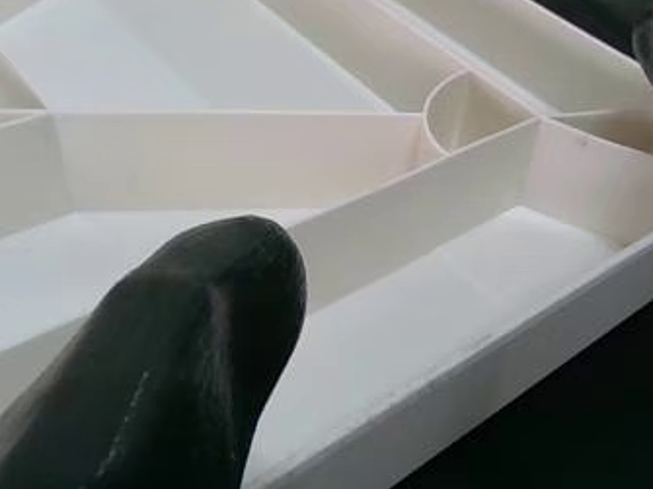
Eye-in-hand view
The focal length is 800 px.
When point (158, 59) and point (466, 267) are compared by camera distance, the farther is point (158, 59).
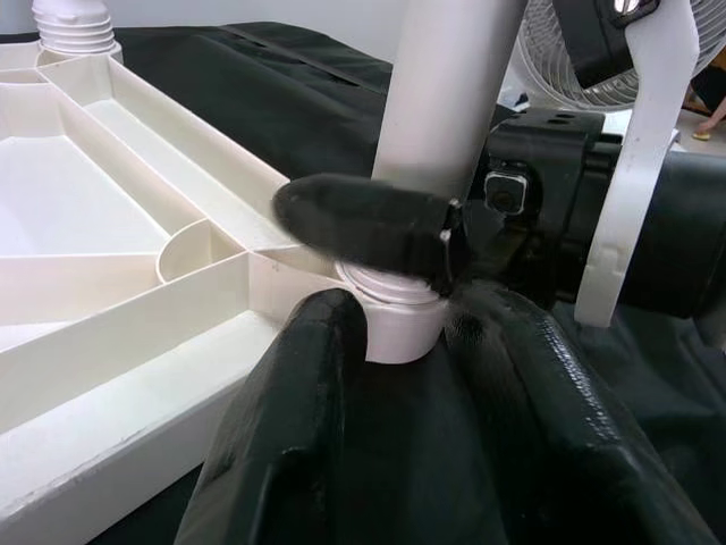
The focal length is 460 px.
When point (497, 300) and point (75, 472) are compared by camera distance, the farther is point (75, 472).
